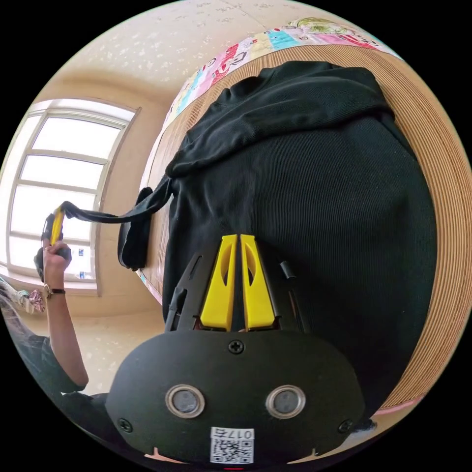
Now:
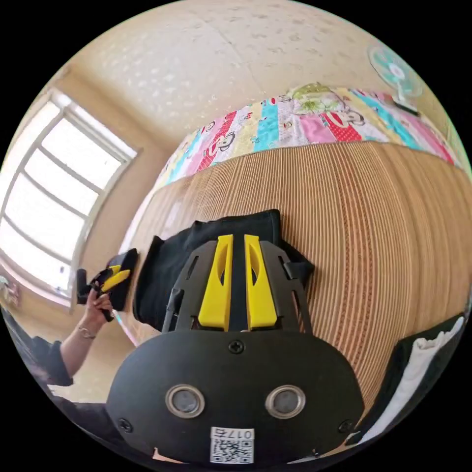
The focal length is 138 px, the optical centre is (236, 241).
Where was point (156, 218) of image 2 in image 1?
[169, 142]
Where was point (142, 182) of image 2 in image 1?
[146, 140]
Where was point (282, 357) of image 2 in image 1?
on the gripper
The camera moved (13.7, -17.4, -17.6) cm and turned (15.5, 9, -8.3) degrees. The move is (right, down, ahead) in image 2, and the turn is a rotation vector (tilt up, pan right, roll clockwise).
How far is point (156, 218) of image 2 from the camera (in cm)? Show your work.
Match in image 1: (169, 142)
Lens distortion: too large to triangulate
Estimated depth ≈ 63.2 cm
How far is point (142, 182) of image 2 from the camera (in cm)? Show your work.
Match in image 1: (146, 140)
Lens distortion: too large to triangulate
Estimated depth ≈ 119.4 cm
